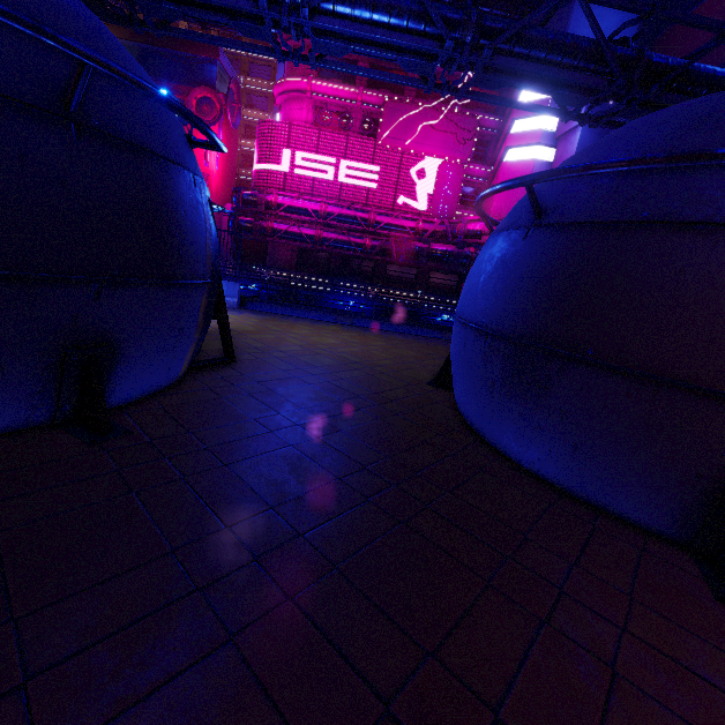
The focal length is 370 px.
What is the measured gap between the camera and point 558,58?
34.3 ft

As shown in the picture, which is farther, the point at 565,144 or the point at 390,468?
the point at 565,144

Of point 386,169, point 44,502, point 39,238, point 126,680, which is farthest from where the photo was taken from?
point 386,169

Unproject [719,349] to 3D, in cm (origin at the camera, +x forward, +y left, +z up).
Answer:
(332, -322, 12)

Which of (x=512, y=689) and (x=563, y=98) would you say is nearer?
(x=512, y=689)

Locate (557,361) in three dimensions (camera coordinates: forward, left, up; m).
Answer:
(4.32, -2.28, 0.01)

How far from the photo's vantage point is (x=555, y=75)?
10473 millimetres

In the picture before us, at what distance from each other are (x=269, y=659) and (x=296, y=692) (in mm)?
238

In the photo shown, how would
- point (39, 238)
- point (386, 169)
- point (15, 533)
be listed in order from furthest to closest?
point (386, 169), point (39, 238), point (15, 533)

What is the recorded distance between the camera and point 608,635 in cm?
270

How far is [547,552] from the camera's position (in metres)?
3.48

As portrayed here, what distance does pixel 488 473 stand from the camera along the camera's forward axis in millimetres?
4784

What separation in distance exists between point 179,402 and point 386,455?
10.1 feet

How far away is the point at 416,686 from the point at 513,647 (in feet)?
2.57

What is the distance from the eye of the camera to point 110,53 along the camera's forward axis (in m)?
4.38

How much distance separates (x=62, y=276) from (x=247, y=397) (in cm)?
291

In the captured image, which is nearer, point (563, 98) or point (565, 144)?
point (563, 98)

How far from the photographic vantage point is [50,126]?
348 centimetres

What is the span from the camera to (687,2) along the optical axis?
30.3 meters

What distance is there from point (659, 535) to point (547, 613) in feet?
7.27

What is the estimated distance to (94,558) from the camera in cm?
264

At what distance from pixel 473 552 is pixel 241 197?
4169 cm

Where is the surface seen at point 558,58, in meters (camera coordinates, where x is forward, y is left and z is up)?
(10.47, -5.55, 8.63)
